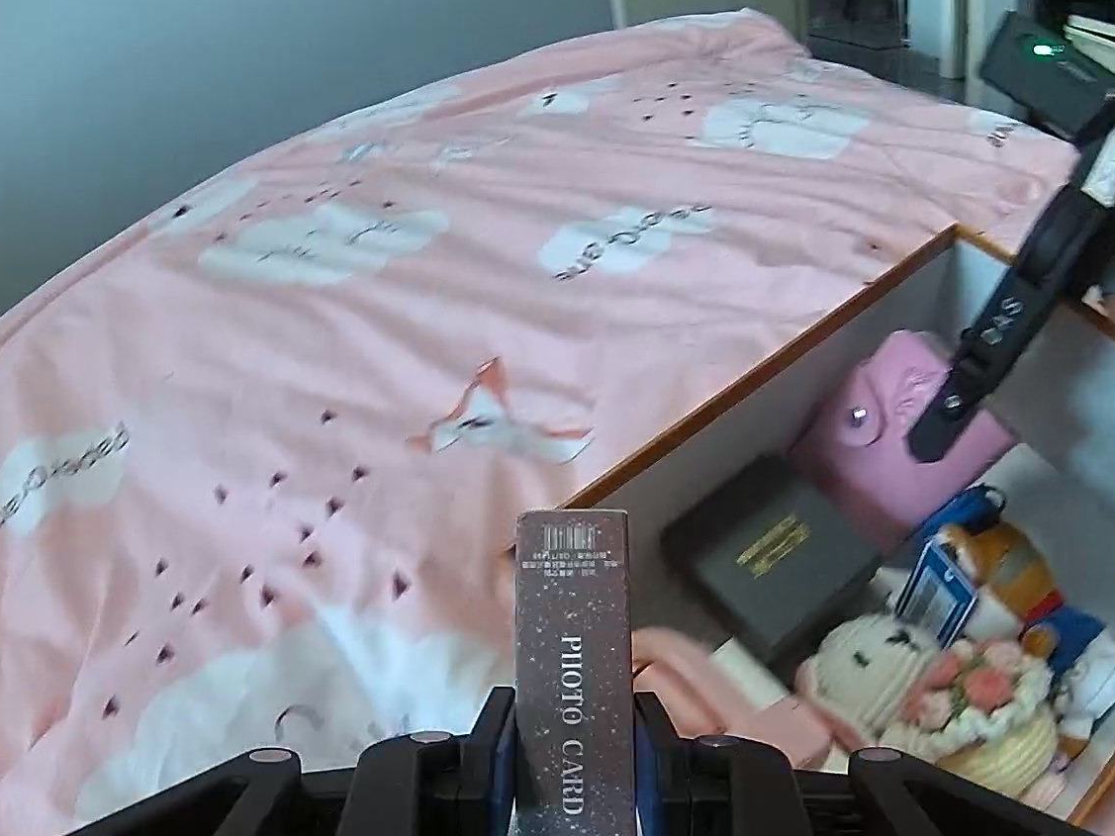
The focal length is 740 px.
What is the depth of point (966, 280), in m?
0.356
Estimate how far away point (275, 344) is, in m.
0.557
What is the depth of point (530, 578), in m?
0.144
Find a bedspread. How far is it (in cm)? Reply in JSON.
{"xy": [299, 365], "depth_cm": 54.2}
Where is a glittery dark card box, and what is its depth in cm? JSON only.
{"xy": [575, 713], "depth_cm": 13.4}
